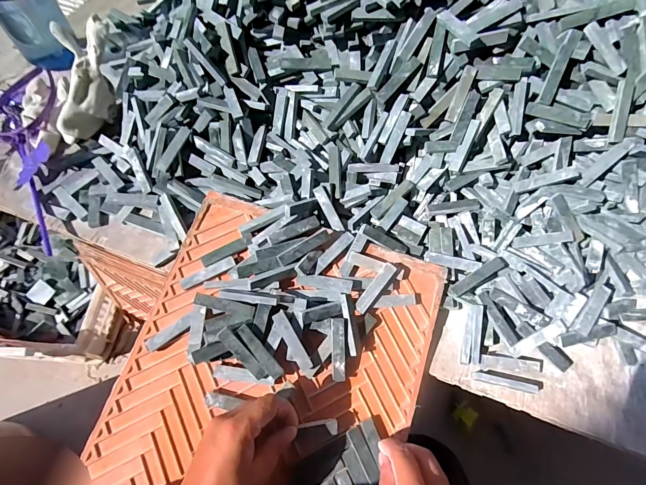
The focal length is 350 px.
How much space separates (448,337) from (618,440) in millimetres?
184

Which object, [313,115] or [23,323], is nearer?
[313,115]

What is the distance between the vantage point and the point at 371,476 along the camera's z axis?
0.337m

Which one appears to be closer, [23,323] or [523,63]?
[523,63]

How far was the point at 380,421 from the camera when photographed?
0.358 metres

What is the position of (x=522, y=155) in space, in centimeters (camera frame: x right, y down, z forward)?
(23.7, -10.4, 41.4)

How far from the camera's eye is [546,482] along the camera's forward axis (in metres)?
0.720

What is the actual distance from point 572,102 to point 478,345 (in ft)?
0.925

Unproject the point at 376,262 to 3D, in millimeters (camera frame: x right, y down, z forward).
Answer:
(60, 22, 392)

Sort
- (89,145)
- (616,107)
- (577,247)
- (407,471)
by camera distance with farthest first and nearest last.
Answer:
(89,145) → (577,247) → (616,107) → (407,471)

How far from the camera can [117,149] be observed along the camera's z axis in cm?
45.5

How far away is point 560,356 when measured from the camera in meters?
0.374

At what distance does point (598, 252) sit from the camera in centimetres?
39.9

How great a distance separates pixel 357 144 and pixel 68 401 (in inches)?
33.40

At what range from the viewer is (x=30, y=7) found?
1.472 feet

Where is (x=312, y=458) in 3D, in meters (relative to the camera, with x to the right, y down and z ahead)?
(-0.010, 0.213, 0.345)

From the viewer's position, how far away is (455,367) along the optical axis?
0.381m

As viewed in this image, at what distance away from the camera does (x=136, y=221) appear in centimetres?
43.8

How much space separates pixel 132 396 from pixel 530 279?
44.3 centimetres

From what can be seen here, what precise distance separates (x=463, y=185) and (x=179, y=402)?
0.407 meters

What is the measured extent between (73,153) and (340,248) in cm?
37.9

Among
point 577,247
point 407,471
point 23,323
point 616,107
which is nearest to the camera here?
point 407,471

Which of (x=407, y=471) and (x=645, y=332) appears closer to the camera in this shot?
(x=407, y=471)
